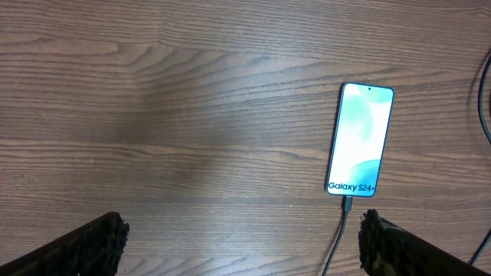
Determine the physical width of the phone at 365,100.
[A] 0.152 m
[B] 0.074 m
B
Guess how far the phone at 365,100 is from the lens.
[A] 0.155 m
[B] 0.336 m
B
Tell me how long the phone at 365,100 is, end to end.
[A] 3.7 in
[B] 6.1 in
B
